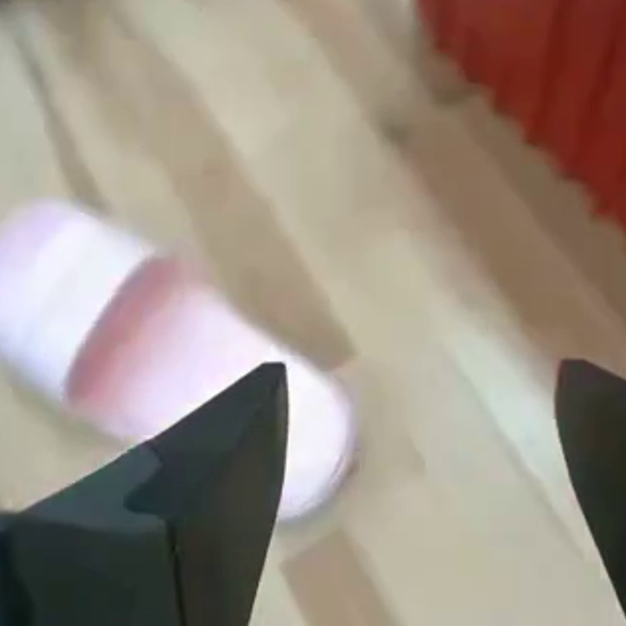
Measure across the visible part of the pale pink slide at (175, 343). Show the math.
Physical span ≈ 9.8 cm
Opposite edges: (122, 435), (209, 286)
Span in pixels = √((209 - 122)² + (435 - 286)²) = 173 px
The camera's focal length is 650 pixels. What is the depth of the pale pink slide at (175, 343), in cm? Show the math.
Distance = focal length · physical span / span in pixels = 650 · 9.8 / 173 = 36.8 cm
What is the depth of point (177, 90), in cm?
46.2
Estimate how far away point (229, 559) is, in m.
0.073
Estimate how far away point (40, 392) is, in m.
0.375
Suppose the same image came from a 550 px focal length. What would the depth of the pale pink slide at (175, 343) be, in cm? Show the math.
Distance = focal length · physical span / span in pixels = 550 · 9.8 / 173 = 31.2 cm
